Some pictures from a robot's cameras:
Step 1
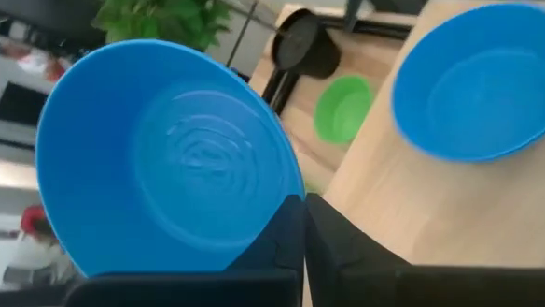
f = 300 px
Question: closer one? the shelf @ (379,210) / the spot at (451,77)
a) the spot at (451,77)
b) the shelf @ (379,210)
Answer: a)

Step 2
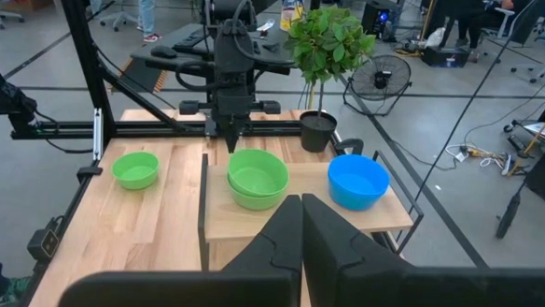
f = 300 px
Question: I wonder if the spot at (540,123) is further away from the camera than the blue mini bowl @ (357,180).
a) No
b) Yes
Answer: b)

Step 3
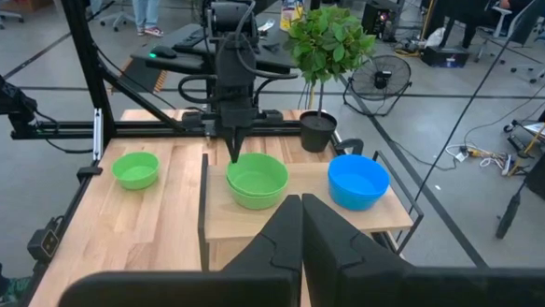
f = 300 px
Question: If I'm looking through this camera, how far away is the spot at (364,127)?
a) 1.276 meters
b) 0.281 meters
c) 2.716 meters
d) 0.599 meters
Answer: c)

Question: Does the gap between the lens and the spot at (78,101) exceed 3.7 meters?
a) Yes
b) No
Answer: b)

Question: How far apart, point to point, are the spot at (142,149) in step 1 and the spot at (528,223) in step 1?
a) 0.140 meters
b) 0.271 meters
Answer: b)

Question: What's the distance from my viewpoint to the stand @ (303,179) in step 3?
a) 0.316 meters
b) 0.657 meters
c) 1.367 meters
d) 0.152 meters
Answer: b)

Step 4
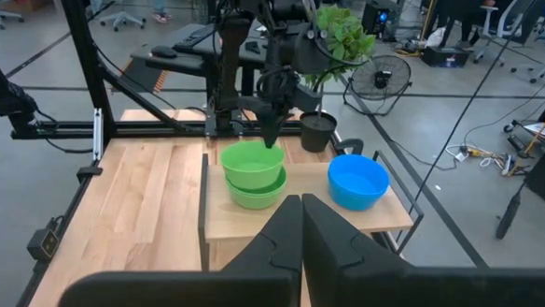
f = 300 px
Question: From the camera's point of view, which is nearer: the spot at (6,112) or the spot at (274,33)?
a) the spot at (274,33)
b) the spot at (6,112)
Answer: a)

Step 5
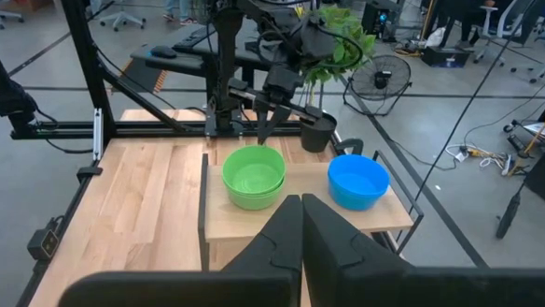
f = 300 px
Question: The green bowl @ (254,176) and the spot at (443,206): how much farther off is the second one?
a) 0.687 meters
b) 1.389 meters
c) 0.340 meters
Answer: b)

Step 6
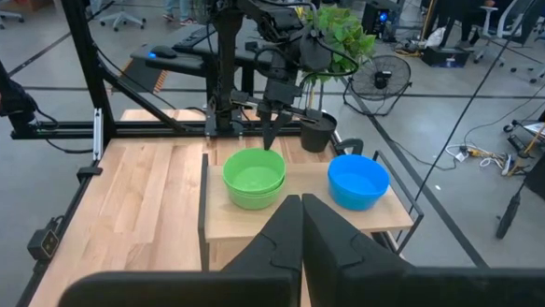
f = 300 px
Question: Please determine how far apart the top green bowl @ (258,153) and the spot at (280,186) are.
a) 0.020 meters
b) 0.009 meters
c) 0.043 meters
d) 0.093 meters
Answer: d)

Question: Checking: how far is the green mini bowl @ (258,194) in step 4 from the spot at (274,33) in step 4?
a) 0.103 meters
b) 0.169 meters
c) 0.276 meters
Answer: c)

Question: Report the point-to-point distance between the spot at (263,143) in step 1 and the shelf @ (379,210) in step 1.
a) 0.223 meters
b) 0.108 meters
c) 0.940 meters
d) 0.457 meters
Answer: a)

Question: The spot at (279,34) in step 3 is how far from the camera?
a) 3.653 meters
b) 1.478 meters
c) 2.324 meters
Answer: b)

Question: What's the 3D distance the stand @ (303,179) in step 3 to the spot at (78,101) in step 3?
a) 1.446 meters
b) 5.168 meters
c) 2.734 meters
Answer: c)

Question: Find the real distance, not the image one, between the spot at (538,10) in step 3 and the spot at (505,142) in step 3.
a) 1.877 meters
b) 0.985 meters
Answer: a)

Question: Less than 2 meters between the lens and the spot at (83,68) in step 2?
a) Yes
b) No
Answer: a)

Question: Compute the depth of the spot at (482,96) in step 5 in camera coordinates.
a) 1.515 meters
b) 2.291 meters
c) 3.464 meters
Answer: c)

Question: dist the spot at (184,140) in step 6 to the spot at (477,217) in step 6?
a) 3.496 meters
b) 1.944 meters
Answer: b)

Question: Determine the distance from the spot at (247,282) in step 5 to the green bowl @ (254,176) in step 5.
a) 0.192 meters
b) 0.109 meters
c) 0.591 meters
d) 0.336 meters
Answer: c)

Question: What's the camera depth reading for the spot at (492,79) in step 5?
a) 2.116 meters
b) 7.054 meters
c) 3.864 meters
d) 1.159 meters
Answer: c)

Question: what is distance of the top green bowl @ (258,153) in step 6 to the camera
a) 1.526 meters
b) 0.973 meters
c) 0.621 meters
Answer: c)

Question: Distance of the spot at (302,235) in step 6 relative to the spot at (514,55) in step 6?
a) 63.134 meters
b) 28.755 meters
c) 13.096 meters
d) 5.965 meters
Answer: d)

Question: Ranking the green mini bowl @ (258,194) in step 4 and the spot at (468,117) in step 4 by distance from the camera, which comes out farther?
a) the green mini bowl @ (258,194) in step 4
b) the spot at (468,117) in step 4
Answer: b)

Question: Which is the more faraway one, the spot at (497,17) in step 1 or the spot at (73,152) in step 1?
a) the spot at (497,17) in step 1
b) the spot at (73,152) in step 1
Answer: a)

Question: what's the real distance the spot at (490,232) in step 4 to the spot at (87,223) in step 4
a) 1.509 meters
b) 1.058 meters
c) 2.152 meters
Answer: c)

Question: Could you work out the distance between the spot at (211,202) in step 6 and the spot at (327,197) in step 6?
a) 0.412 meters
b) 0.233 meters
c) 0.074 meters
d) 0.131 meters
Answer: b)

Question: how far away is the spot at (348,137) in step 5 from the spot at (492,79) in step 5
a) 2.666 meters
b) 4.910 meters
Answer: a)

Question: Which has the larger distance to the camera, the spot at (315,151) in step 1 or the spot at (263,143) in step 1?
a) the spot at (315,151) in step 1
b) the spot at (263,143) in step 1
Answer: a)

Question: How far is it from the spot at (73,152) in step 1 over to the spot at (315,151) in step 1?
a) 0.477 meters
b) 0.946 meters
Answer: a)

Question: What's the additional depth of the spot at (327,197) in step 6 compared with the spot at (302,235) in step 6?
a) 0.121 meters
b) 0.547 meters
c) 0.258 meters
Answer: b)

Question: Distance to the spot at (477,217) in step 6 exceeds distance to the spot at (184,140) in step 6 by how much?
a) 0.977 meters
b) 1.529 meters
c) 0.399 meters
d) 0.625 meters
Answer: a)

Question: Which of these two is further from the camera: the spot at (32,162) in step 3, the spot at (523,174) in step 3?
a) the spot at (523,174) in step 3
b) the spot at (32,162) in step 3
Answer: a)

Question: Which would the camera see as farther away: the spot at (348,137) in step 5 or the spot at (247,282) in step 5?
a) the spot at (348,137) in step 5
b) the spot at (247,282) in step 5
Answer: a)

